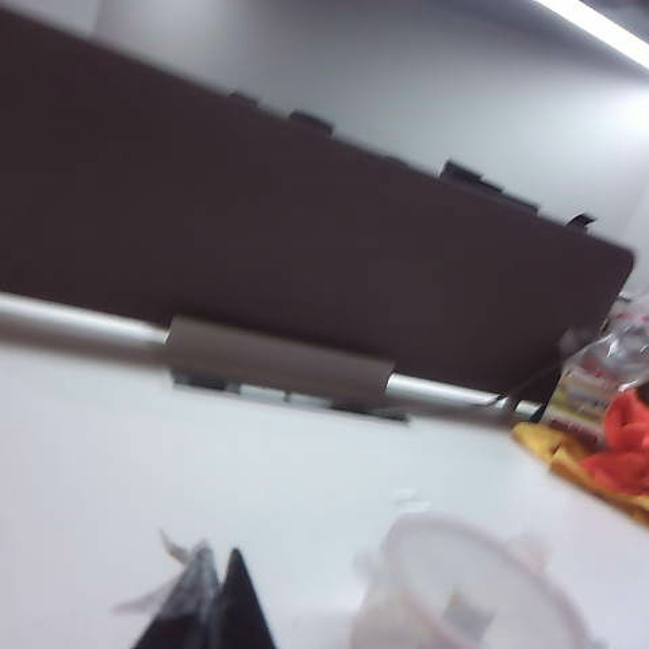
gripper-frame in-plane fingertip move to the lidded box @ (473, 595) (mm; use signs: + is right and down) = (152, 326)
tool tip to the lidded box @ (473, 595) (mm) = 436
